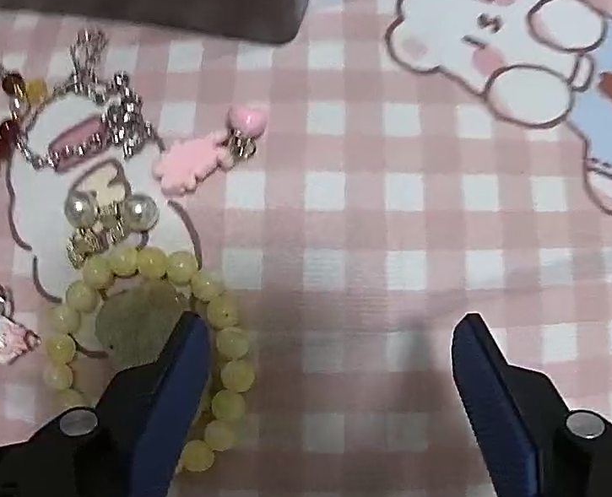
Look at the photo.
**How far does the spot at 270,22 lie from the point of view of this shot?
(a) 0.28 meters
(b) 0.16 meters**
(b) 0.16 meters

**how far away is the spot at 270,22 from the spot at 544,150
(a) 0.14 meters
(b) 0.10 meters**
(b) 0.10 meters

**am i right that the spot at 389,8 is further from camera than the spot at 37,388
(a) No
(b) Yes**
(b) Yes

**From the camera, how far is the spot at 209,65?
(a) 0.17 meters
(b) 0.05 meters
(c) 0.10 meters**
(a) 0.17 meters

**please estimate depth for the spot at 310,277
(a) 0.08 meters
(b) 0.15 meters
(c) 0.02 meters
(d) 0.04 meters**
(b) 0.15 meters

